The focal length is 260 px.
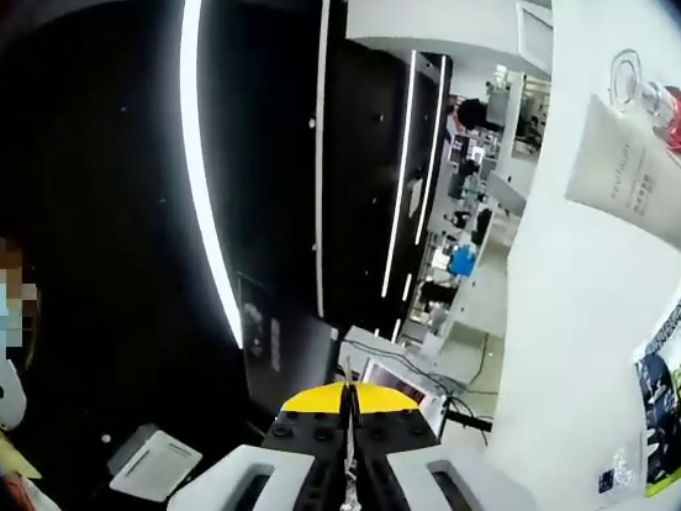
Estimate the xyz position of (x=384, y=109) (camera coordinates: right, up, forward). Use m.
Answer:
(0.689, 2.405, 3.764)

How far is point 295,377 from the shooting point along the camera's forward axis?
0.724 metres

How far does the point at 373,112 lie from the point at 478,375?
418.2cm

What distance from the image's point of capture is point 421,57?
4.043 meters

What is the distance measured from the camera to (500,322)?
2.469m

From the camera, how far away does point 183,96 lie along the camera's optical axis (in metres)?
1.211

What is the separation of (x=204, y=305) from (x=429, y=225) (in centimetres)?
499.2

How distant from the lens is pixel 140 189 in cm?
149.4

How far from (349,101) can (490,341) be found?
3899 millimetres

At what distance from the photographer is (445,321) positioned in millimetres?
3583

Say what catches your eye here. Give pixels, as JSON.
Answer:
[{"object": "white tube", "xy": [632, 164]}, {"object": "red-capped bottle", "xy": [663, 103]}]

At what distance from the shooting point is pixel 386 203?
476.5 cm

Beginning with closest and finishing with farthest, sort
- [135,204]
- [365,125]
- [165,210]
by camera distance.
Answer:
[135,204], [165,210], [365,125]

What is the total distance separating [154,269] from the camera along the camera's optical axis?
1769 mm

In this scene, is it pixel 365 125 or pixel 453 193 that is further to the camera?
pixel 453 193

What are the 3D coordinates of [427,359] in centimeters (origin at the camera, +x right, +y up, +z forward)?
(126.1, -150.9, 343.9)

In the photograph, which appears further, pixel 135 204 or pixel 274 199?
pixel 274 199

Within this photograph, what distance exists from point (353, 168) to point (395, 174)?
4.578 ft
